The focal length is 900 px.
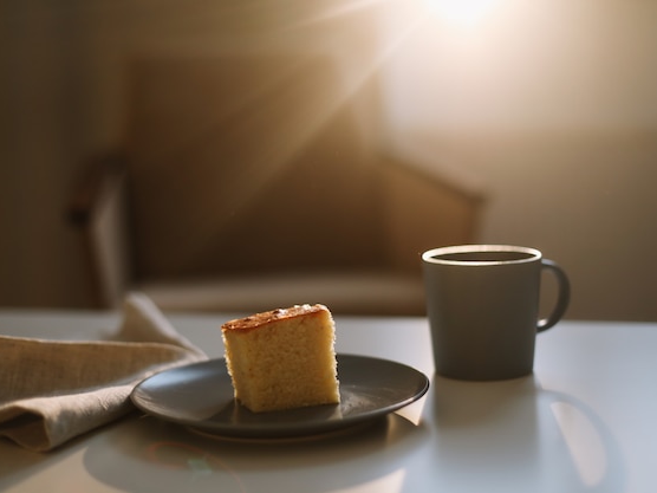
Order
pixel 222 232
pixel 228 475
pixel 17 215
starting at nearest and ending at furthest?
pixel 228 475 → pixel 222 232 → pixel 17 215

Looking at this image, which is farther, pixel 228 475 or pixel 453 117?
pixel 453 117

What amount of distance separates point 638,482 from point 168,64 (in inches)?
73.5

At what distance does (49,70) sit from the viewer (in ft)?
8.22

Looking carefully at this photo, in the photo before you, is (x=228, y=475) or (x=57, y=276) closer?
(x=228, y=475)

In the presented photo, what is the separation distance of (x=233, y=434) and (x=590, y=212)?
1.81m

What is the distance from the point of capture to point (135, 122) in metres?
2.18

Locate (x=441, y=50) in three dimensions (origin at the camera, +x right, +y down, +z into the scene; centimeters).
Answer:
(29, -51, 236)

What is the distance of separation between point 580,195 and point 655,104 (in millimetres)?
277

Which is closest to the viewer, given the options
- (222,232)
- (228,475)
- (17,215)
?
(228,475)

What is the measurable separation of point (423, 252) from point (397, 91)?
1660 mm

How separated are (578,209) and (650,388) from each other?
159 centimetres

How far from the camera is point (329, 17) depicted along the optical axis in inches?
95.7

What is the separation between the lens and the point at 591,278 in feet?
7.19

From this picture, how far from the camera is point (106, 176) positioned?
1966mm

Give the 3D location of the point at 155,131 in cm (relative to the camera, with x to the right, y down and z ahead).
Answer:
(-41, -27, 216)

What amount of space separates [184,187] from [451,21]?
2.70ft

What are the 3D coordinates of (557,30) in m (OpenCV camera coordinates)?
(0.56, -0.53, 2.23)

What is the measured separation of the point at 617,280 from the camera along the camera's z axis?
218cm

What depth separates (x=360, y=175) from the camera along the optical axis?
2069 mm

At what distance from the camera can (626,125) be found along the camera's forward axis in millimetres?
2168

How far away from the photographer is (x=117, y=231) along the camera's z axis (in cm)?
194
